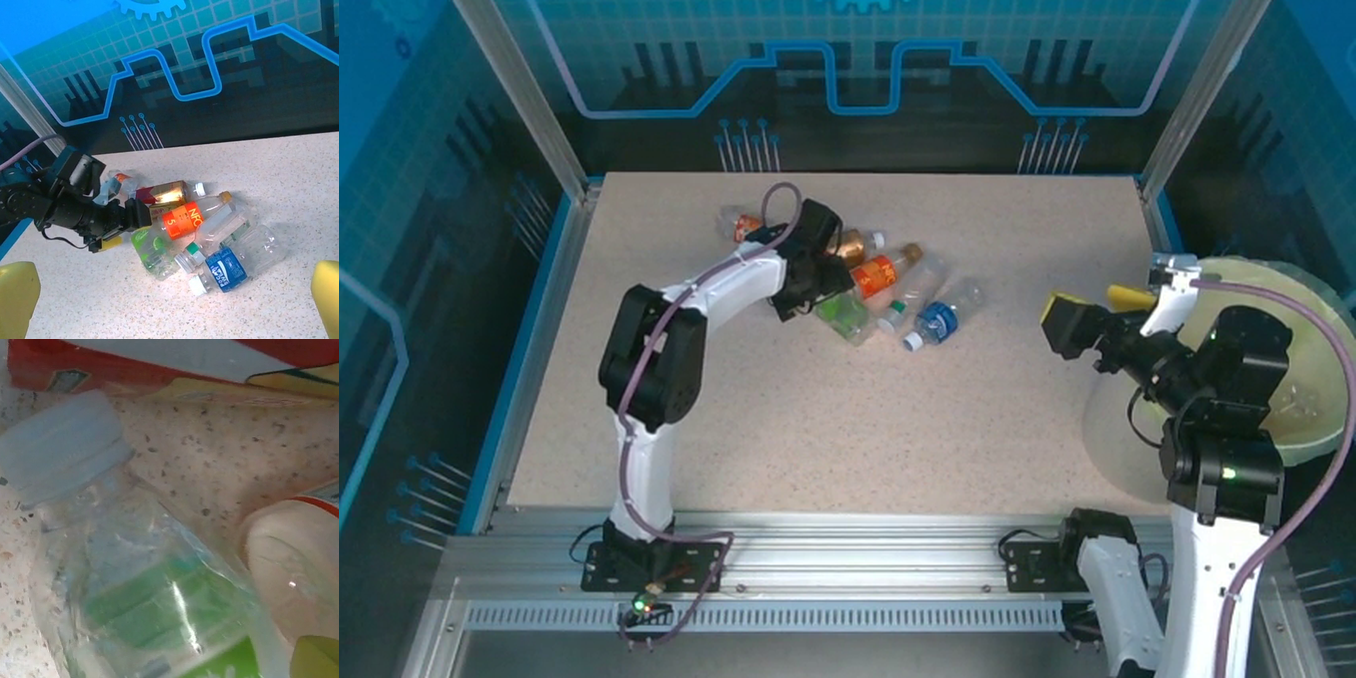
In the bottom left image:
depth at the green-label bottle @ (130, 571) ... 89 millimeters
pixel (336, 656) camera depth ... 81 millimeters
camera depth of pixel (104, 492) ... 93 millimeters
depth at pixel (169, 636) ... 89 millimeters
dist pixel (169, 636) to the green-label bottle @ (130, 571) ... 17 millimeters
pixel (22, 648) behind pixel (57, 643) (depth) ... 41 millimeters
